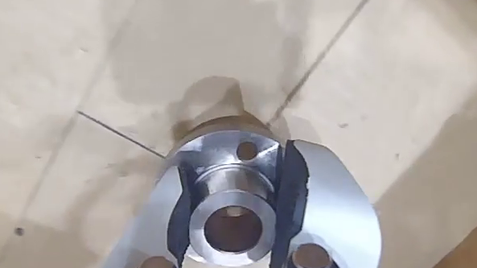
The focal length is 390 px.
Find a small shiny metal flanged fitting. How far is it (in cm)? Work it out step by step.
Location: (228, 235)
Opposite edges: (223, 117), (223, 265)
Apparent size = 265 - 117 = 148 px
Actual size ≈ 4.9 cm
Distance from the camera = focal length × actual size / apparent size = 390 × 4.9 / 148 = 12.9 cm
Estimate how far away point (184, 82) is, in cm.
14.1
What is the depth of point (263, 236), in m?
0.126
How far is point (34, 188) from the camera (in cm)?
14.9
